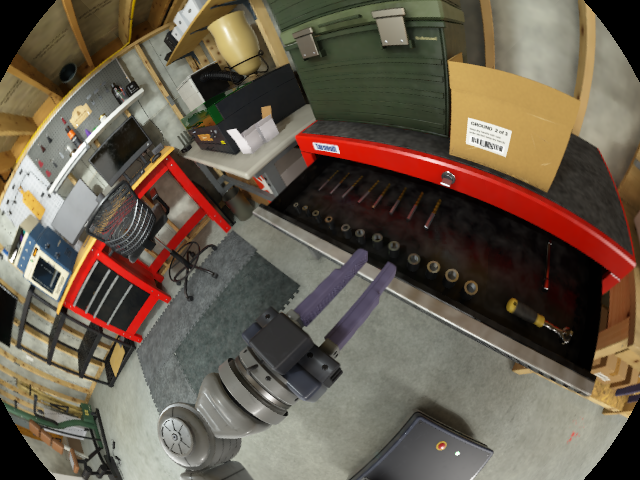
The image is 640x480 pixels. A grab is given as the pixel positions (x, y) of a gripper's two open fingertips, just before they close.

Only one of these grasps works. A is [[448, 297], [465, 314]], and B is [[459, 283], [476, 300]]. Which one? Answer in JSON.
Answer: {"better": "B", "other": "misses"}

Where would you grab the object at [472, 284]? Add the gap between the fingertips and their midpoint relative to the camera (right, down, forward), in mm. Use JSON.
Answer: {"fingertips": [[458, 285], [475, 300]], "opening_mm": 50, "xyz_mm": [294, 105, 350]}

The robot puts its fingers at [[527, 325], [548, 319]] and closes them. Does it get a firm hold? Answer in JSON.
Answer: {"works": false, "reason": "slips"}

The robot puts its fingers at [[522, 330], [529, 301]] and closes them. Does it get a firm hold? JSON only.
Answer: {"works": true}

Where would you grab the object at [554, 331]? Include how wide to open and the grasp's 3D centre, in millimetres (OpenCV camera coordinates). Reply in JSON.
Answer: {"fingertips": [[537, 307], [538, 338]], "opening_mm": 67, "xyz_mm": [443, 168, 249]}

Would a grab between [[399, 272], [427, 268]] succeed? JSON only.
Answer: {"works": false, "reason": "blocked"}

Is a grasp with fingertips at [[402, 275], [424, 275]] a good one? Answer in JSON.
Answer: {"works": false, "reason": "slips"}

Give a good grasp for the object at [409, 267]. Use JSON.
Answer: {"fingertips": [[402, 263], [423, 266]]}

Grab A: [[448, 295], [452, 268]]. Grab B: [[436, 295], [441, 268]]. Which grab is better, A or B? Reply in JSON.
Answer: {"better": "A", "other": "slips"}

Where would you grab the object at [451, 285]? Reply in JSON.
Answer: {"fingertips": [[446, 296], [451, 266]]}

